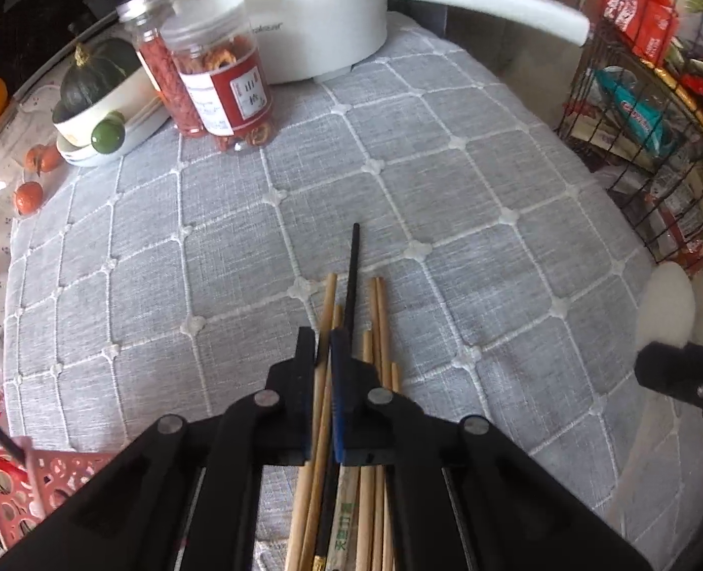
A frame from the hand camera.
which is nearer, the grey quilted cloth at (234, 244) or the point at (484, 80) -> It looks like the grey quilted cloth at (234, 244) is nearer.
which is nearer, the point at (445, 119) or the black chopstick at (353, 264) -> It looks like the black chopstick at (353, 264) is nearer.
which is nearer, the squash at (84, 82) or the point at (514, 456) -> It looks like the point at (514, 456) is nearer.
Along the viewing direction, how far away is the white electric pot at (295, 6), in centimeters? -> It's about 16 cm away.
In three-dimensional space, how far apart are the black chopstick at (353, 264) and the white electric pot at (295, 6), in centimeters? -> Around 20 cm, point to point.
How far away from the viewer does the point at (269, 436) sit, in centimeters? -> Looks like 7 cm.
